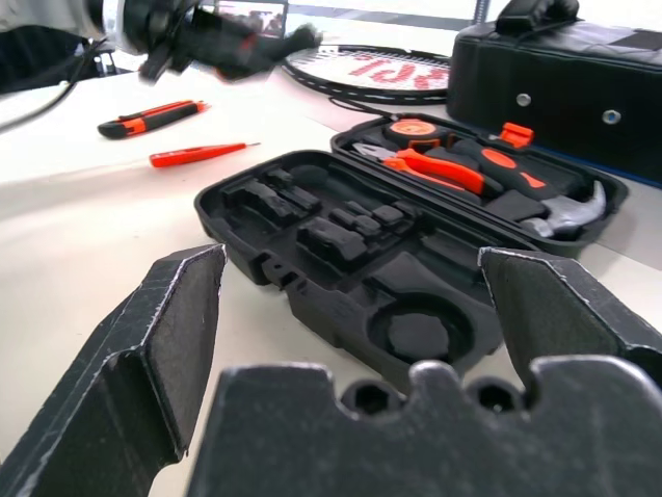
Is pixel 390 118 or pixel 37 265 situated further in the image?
pixel 390 118

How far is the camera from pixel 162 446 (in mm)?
66

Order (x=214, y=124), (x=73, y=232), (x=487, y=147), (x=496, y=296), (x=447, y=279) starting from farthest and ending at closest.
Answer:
(x=214, y=124), (x=487, y=147), (x=73, y=232), (x=447, y=279), (x=496, y=296)

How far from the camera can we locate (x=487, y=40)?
0.465 meters

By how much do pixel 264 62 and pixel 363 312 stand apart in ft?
0.761

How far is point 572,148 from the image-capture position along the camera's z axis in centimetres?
43.3

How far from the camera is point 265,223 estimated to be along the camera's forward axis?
12.96 inches

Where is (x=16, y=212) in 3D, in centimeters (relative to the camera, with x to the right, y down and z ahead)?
(-28.4, -3.2, 36.3)

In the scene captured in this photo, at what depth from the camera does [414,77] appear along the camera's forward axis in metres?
0.665

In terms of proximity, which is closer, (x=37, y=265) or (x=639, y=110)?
(x=37, y=265)

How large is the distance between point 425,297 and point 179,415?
0.639 feet

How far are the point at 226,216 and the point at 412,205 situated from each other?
149mm

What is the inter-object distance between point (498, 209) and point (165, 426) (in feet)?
0.991

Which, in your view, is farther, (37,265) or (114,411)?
(37,265)

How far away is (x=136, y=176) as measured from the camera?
1.380ft

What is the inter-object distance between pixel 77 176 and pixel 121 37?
7.00 inches

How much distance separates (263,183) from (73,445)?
324 millimetres

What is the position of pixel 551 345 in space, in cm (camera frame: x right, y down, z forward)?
(4.0, 1.7, 7.3)

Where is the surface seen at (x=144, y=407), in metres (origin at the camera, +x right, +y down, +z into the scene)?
(-0.028, 0.024, 0.062)

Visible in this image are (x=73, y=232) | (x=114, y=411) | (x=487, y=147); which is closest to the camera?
(x=114, y=411)

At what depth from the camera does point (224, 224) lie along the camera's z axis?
303 mm

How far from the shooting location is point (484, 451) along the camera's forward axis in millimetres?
40

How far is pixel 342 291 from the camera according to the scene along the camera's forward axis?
266 mm
